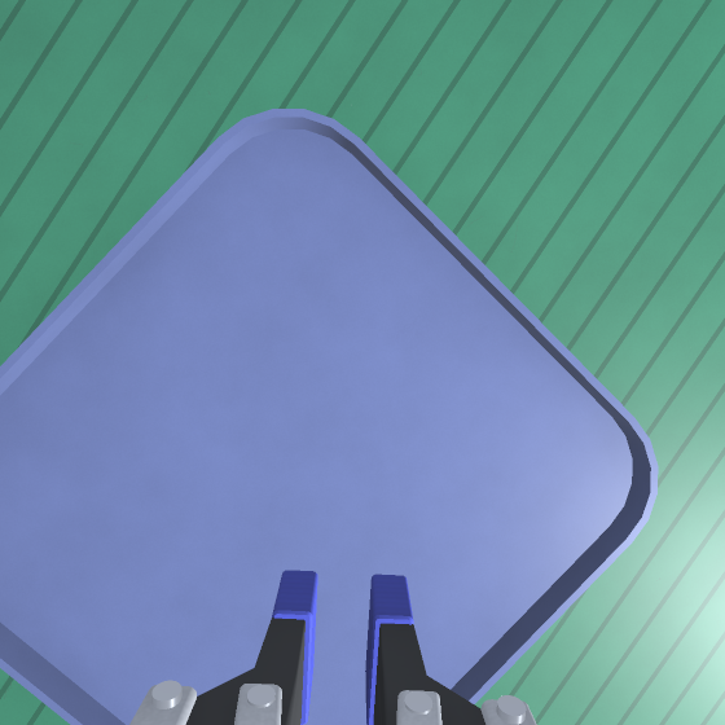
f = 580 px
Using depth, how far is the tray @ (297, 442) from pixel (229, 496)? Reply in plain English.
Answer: Taking depth into account, the tray @ (297, 442) and pixel (229, 496) are 4.0 centimeters apart.
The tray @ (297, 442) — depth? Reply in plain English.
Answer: The range from the camera to the tray @ (297, 442) is 26.6 centimeters.
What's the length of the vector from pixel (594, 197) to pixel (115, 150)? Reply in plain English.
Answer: The vector from pixel (594, 197) to pixel (115, 150) has a length of 21.7 centimeters.
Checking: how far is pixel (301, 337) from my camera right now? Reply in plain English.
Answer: The camera's distance to pixel (301, 337) comes out to 26.3 centimeters.
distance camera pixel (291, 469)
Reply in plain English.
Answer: The distance from the camera to pixel (291, 469) is 26.7 centimeters.
